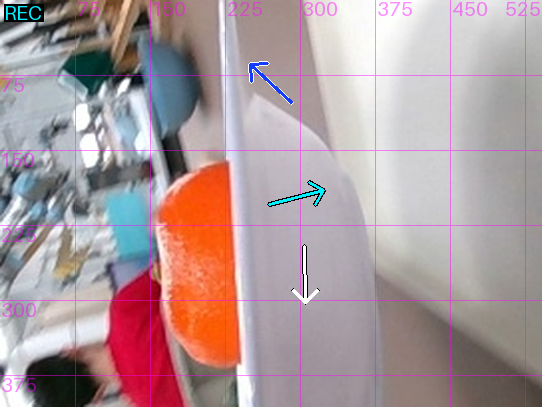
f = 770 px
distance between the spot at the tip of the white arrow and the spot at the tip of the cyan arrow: 31 mm
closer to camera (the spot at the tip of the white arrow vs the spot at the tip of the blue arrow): The spot at the tip of the white arrow
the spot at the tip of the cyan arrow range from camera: 193 mm
